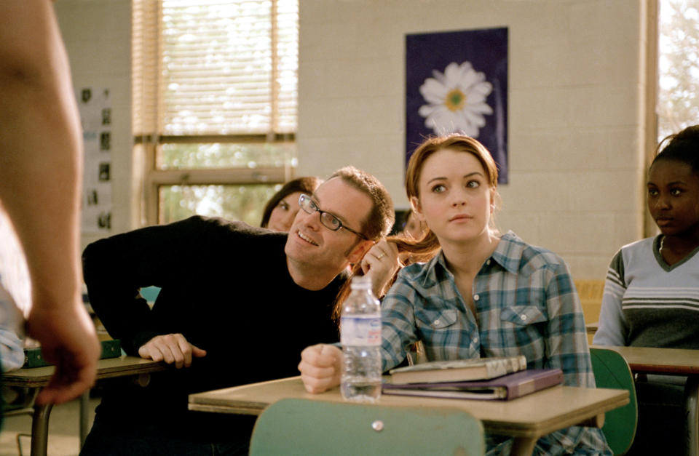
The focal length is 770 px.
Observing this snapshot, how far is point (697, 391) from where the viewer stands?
2.02 metres

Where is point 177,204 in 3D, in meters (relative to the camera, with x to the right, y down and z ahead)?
(-1.25, -0.17, 5.61)

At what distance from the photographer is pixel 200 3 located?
18.0ft

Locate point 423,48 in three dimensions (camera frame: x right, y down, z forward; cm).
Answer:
(47, -114, 491)

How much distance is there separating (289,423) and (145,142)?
15.4 feet

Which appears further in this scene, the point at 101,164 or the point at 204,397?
the point at 101,164

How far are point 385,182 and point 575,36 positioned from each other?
4.72 feet

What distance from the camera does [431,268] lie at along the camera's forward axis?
1.74 m

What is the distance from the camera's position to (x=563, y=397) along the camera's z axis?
1.35 metres

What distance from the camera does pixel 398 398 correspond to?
1304mm

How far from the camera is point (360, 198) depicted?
6.79 feet

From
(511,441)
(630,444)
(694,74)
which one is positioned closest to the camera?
(511,441)

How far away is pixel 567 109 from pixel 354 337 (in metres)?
3.63

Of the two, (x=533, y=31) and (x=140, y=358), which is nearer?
(x=140, y=358)

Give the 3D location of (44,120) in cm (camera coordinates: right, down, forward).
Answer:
(-22, -8, 55)

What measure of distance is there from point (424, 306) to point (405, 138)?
3305 mm

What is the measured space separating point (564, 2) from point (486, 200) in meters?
3.25

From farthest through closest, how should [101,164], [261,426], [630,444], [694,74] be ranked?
[101,164] → [694,74] → [630,444] → [261,426]

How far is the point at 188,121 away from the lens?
5562 millimetres

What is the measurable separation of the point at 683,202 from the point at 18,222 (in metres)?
2.46

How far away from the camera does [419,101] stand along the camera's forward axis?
16.2 ft

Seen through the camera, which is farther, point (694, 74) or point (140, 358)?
point (694, 74)

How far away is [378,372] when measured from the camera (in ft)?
4.60
